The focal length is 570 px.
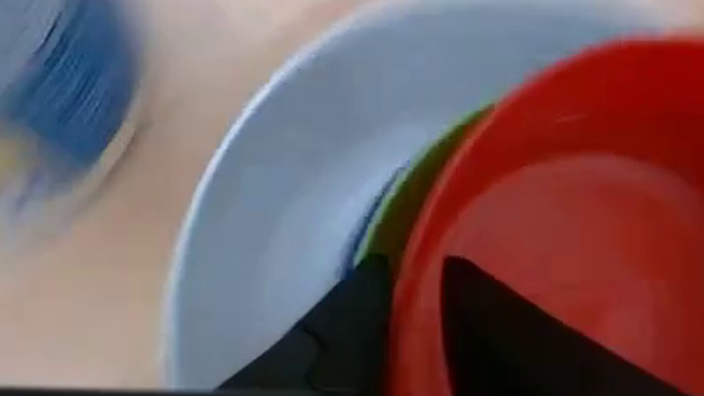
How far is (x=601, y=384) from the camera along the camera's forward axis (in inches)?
2.38

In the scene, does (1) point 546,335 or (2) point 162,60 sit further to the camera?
(2) point 162,60

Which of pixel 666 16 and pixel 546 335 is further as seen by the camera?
pixel 666 16

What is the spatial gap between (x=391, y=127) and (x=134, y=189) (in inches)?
3.13

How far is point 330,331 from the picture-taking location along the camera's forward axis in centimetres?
7.2

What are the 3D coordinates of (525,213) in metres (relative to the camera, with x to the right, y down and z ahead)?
(0.039, 0.004, 0.127)

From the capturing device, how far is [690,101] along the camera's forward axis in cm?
11.9

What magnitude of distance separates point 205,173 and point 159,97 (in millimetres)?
28

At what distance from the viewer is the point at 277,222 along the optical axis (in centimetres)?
16.6

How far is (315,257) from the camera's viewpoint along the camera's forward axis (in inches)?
6.70

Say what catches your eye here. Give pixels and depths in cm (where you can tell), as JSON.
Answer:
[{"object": "white bowl", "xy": [301, 159], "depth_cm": 16.8}, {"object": "green bowl", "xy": [395, 206]}]

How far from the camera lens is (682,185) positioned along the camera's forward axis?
0.426ft

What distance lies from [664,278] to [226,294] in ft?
0.361

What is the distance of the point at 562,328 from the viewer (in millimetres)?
75

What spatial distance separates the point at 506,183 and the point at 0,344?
0.461 feet

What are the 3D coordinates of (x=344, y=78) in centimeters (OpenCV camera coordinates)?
(-0.2, -3.6, 17.2)

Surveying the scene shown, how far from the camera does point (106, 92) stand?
0.138m

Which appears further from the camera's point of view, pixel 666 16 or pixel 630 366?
pixel 666 16
